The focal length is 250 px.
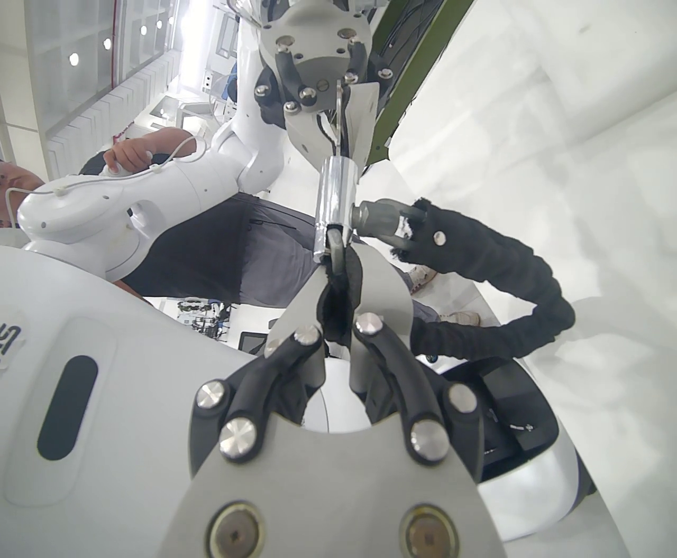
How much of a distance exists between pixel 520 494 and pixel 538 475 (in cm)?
7.6

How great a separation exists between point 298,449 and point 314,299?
0.170 feet

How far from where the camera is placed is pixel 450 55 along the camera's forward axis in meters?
0.445

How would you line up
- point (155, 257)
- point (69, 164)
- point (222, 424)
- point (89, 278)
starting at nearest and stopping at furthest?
point (222, 424) → point (89, 278) → point (155, 257) → point (69, 164)

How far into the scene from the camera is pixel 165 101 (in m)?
5.406

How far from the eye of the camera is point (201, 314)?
5441 mm

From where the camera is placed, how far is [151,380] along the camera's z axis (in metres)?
0.212

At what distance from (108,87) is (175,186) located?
668.6cm

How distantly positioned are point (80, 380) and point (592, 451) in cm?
43.0

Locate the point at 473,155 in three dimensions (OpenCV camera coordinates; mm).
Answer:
(205, -173, 377)

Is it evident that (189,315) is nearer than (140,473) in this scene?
No

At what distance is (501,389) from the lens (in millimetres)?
775

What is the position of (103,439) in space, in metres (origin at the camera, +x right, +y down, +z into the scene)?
(-0.170, 0.124, 0.168)

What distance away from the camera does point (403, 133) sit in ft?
1.758

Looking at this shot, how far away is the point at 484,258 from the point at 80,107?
6.559m

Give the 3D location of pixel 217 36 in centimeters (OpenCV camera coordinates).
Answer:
(-223.9, -431.1, 439.4)

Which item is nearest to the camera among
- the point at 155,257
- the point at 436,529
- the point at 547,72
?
the point at 436,529

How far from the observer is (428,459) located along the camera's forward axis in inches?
2.06

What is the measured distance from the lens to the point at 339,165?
0.122m

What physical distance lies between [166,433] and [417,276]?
4.201ft

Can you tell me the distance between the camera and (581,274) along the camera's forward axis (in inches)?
9.50

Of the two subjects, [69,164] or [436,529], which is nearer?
[436,529]

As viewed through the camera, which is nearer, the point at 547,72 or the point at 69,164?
the point at 547,72
